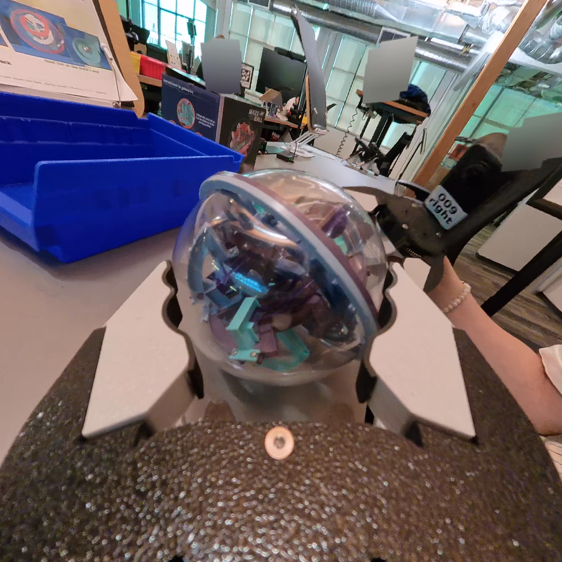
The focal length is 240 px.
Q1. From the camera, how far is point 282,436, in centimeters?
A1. 5.2 centimeters

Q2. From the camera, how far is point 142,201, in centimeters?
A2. 27.0 centimeters

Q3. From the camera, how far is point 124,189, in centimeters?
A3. 24.2 centimeters

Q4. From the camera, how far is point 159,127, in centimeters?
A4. 43.1 centimeters

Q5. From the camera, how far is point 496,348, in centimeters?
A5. 27.7 centimeters

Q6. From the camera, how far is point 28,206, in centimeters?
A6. 28.8 centimeters

